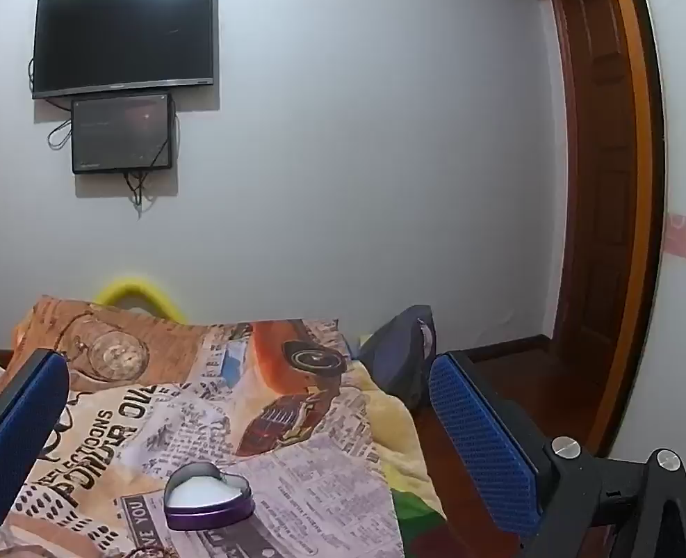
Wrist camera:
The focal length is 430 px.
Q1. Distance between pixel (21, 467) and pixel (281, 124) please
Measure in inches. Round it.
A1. 65

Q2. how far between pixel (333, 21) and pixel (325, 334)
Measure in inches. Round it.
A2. 50

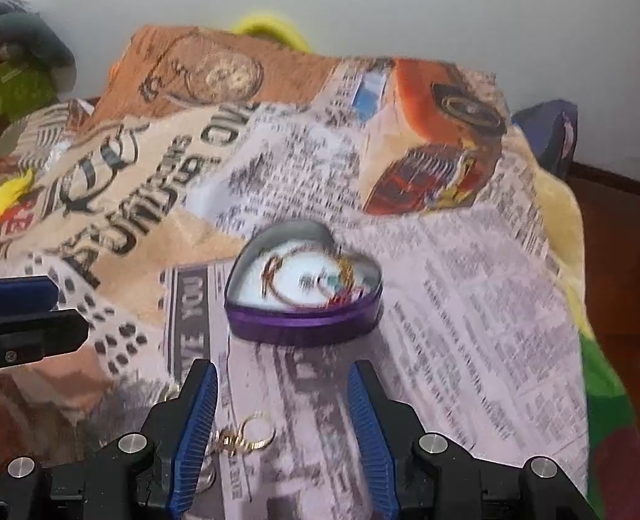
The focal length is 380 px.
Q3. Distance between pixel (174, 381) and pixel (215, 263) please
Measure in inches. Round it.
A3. 4

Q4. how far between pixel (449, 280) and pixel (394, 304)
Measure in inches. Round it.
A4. 2

